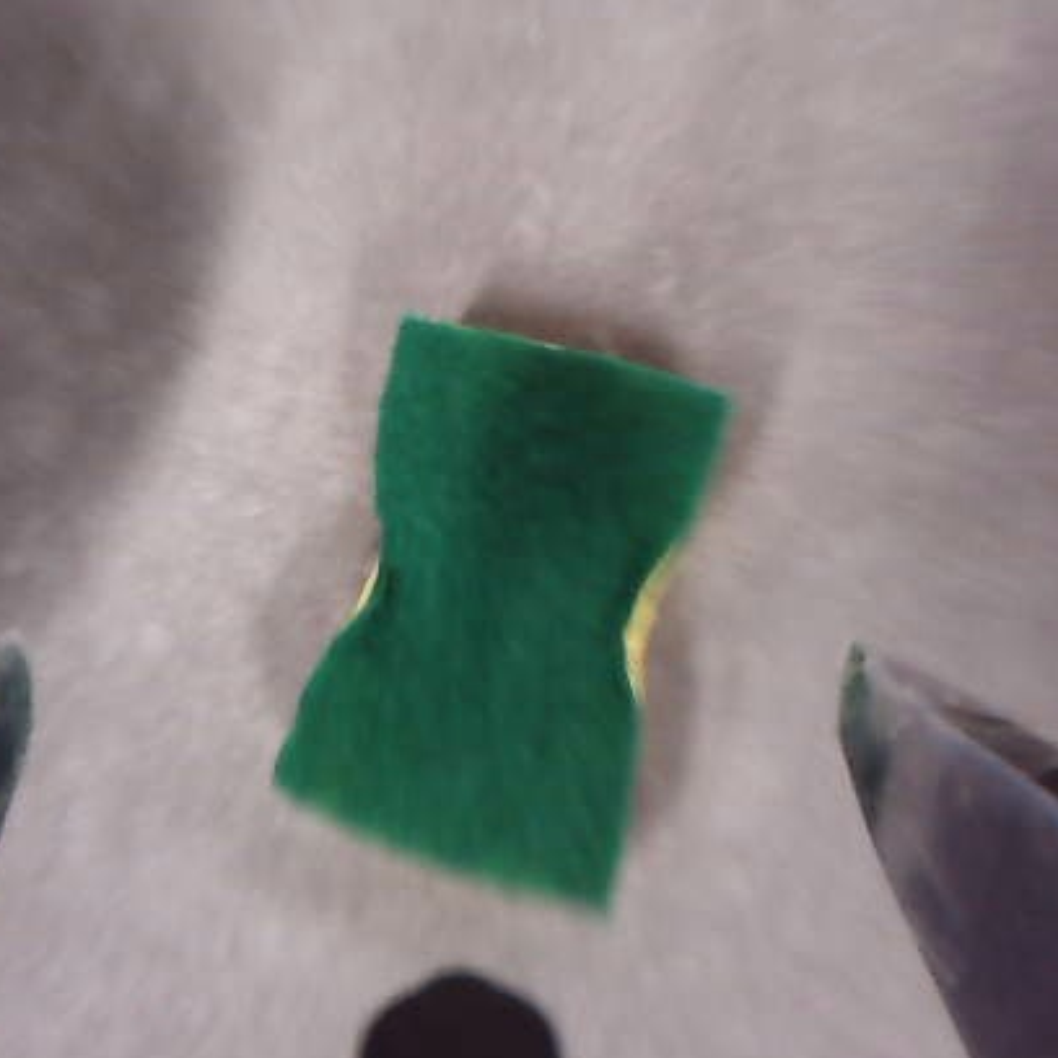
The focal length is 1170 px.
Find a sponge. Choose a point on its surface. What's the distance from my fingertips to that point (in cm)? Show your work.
Where the fingertips would meet: pixel (439, 676), depth ≈ 13.4 cm
Sponge: pixel (468, 711), depth ≈ 21.9 cm
Ahead = object depth - fingertip depth = 21.9 - 13.4 = 8.5 cm
Right of the fingertips ≈ 0.5 cm
Down from the fingertips ≈ 2.3 cm
Straight-line distance = √(ahead² + right² + down²) = √(8.5² + 0.5² + 2.3²) = 8.8 cm
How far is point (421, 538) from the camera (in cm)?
22.7
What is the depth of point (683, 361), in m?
0.256
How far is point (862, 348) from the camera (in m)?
0.250
